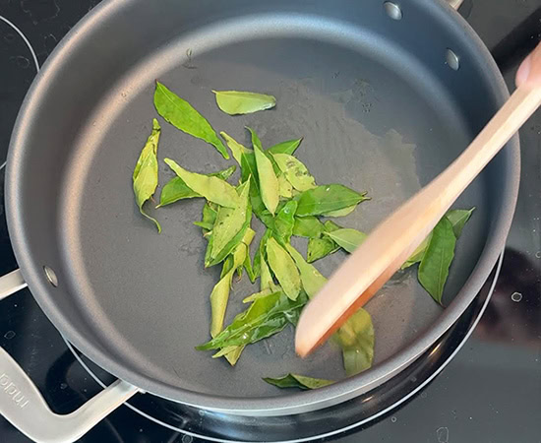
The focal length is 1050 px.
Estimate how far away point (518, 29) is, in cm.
61.3
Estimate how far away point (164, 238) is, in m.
0.59
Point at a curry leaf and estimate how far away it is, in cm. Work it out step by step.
Pixel: (147, 171)
Edge pixels: (144, 215), (154, 118)
Apparent span = sqrt((154 - 144)^2 + (215 - 118)^2) = 98 px
Physical span ≈ 5.6 cm
Distance = focal length * physical span / apparent span = 1050 * 5.6 / 98 = 60.0 cm
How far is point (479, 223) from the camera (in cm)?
57.3
